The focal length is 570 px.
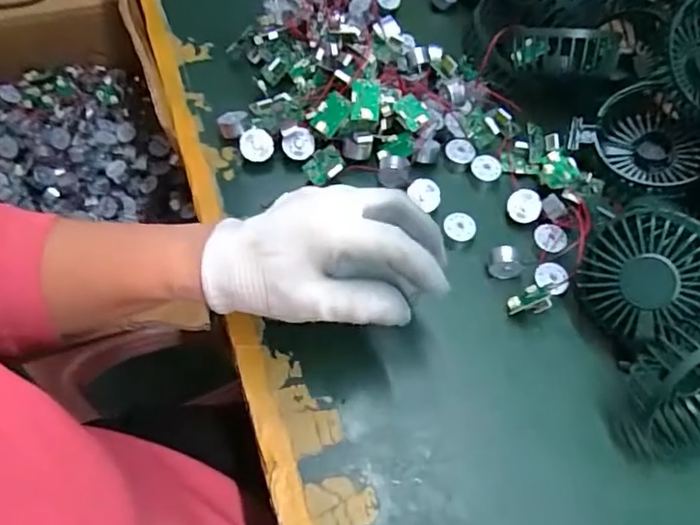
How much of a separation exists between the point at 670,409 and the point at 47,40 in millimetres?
842

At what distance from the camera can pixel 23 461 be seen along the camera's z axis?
0.790 feet

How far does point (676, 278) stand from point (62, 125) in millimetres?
632

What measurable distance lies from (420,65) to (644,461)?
0.333 m

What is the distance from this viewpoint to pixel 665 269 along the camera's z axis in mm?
324

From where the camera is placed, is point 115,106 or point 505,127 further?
point 115,106

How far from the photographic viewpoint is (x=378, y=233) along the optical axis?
0.958 ft

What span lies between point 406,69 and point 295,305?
25.8cm

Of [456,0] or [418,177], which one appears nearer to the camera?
[418,177]

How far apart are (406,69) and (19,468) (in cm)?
37.4

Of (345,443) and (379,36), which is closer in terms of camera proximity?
(345,443)

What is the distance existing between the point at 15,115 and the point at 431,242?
0.561 meters

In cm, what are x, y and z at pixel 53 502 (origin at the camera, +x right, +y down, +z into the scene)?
(-11.6, 9.4, 23.7)

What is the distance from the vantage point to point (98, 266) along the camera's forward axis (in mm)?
324

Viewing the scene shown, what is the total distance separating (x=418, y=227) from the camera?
30.7cm

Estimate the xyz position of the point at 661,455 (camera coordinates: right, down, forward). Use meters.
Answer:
(0.190, 0.117, 0.335)

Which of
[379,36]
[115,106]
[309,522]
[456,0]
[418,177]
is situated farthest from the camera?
[115,106]

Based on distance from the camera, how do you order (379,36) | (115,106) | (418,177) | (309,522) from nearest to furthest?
1. (309,522)
2. (418,177)
3. (379,36)
4. (115,106)

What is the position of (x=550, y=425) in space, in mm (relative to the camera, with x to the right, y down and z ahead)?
(128, 103, 354)

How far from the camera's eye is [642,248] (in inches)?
13.07

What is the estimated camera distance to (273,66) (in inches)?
18.34

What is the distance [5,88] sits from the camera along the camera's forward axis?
67.6 centimetres

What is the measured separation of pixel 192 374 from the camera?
0.800m
